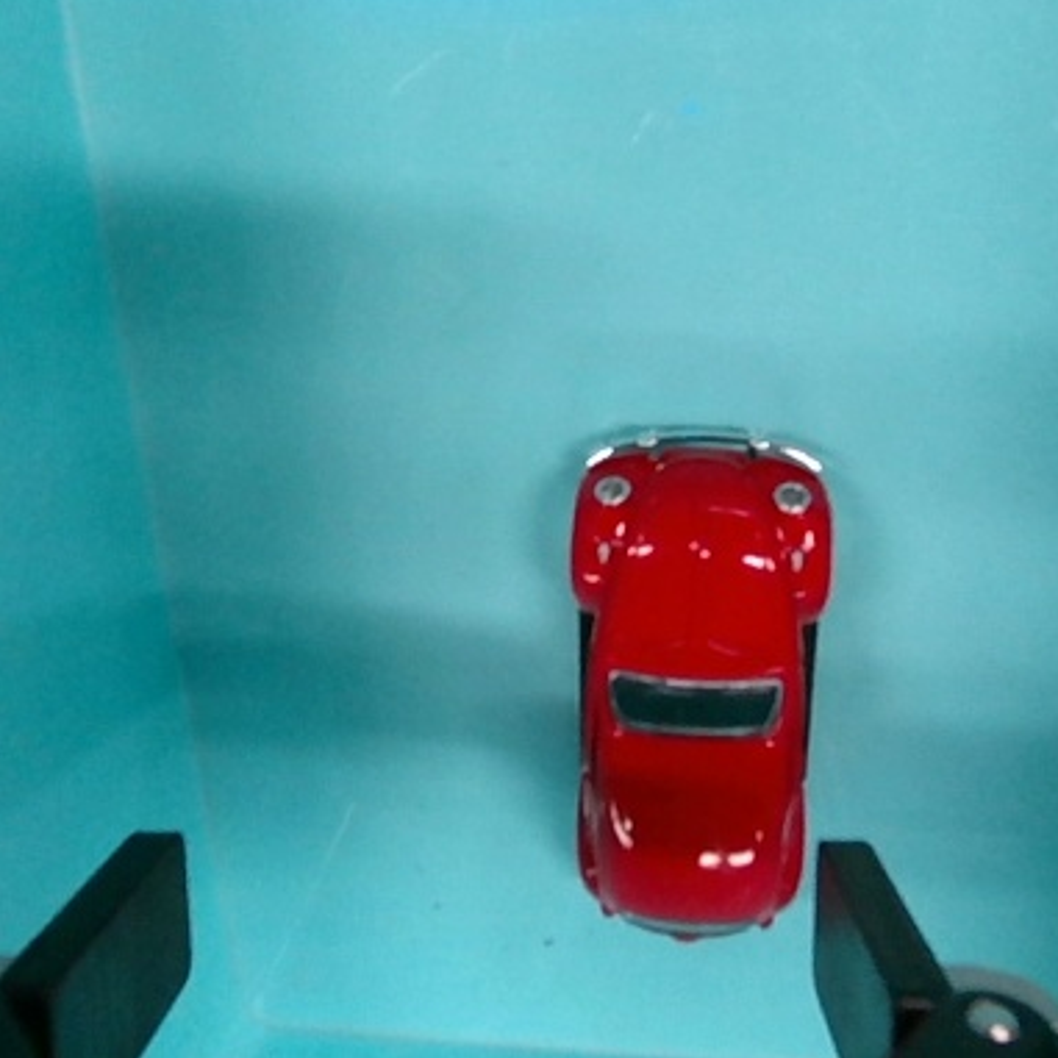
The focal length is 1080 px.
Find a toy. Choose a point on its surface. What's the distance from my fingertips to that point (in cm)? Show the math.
Where the fingertips would meet: at (510, 864), depth ≈ 16.4 cm
Toy: at (701, 551), depth ≈ 17.9 cm
Ahead = object depth − fingertip depth = 17.9 − 16.4 = 1.5 cm
Right of the fingertips ≈ 3.1 cm
Down from the fingertips ≈ -4.7 cm
Total distance = √(ahead² + right² + down²) = √(1.5² + 3.1² + (-4.7)²) = 5.8 cm
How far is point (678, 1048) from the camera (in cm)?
25.7
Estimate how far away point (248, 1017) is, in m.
0.261
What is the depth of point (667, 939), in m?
0.246
